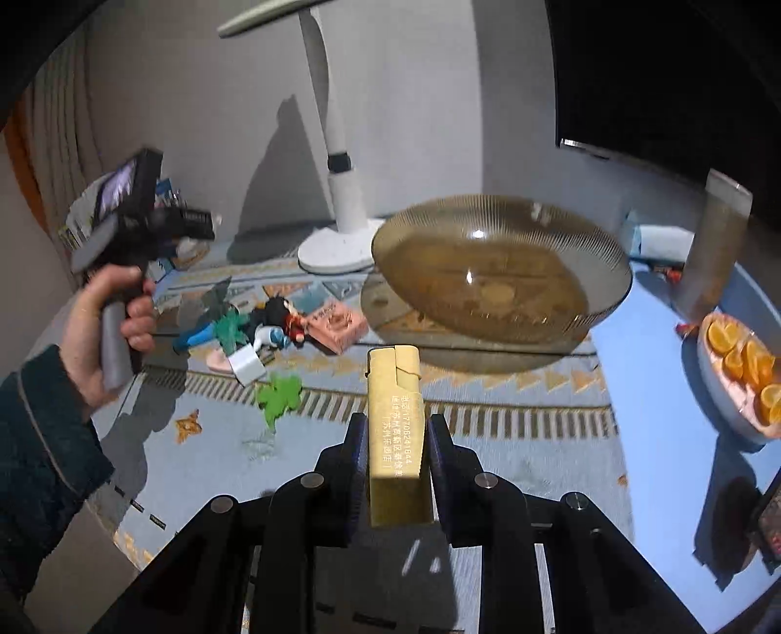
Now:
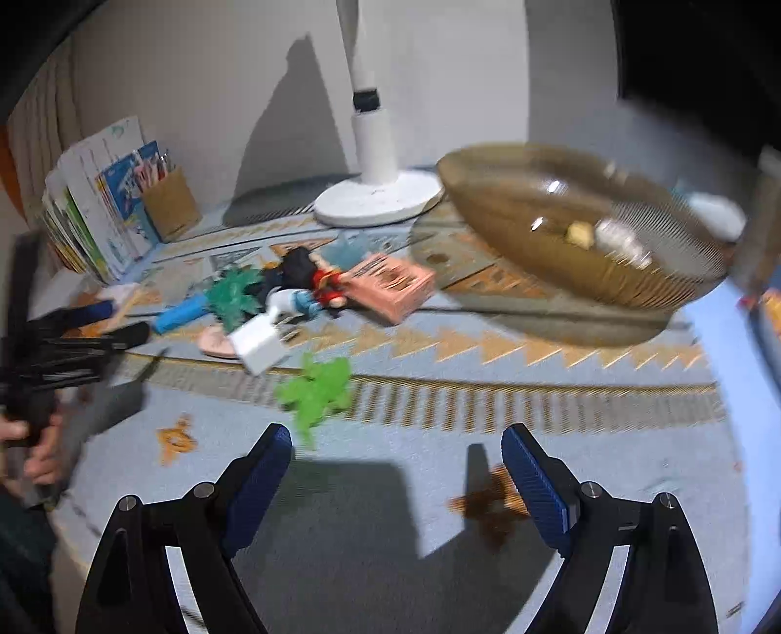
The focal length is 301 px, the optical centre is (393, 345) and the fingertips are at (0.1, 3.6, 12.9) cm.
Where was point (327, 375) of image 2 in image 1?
[285, 387]
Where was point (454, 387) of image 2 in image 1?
[365, 398]
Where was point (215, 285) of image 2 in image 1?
[219, 320]
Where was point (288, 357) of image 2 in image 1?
[265, 374]
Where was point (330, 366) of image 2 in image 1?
[287, 381]
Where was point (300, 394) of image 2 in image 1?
[268, 397]
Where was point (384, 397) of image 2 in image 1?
[321, 402]
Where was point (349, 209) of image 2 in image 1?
[323, 258]
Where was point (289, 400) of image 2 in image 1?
[261, 401]
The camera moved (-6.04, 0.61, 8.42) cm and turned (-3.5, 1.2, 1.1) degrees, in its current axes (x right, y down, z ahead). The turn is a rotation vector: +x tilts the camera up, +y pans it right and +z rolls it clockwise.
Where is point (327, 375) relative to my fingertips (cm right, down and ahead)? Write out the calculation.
In image 1: (285, 387)
Lens distortion: too large to triangulate
Depth ~ 15.9 cm
Right of the camera = (x - centre x) * depth / focal length = (327 - 393) * 15.9 / 301 = -3.5 cm
Down from the camera = (y - centre y) * depth / focal length = (375 - 345) * 15.9 / 301 = 1.6 cm
Offset = (right, down, depth) - fingertips = (-3.5, 1.6, 15.9) - (0.1, 3.6, 12.9) = (-3.6, -2.0, 3.0) cm
Between the fingers? no
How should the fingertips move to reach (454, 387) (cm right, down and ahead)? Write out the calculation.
In image 1: (365, 398)
Lens distortion: small
Without the rotation = (365, 398) rotated by (3.5, -1.2, -1.1) degrees = (360, 380)
Shift in x = 360 - 454 = -94 px
Pixels from centre = 360 - 393 = -33 px
Depth = (focal length * move right - pixels from centre * move ahead) / shift = (301 * (-6.04) - (-33) * 8.42) / (-94) = (-1818.04 - (-277.86)) / (-94) = -1540.18 / (-94) = 16.4 cm
Right of the camera = (x - centre x) * depth / focal length = (454 - 393) * 16.4 / 301 = 3.3 cm
Down from the camera = (y - centre y) * depth / focal length = (387 - 345) * 16.4 / 301 = 2.3 cm
Offset = (right, down, depth) - fingertips = (3.3, 2.3, 16.4) - (0.1, 3.6, 12.9) = (3.2, -1.3, 3.5) cm
Between the fingers? no
